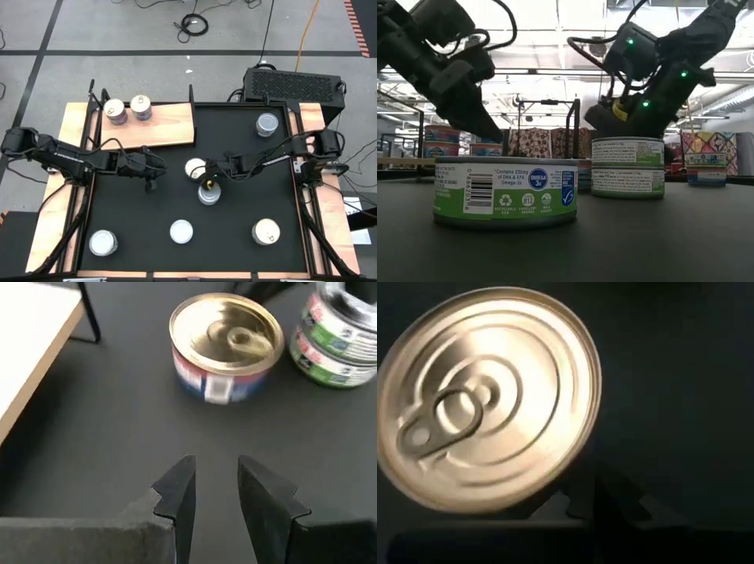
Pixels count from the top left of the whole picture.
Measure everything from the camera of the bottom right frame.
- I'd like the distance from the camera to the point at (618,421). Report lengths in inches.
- The point at (618,421) sits about 5.0 in away.
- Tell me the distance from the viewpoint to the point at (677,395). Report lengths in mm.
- 127 mm.
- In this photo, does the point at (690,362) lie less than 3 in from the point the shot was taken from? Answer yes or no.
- no
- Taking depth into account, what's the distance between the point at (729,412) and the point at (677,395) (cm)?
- 2.5 cm
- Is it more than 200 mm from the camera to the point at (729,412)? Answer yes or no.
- no
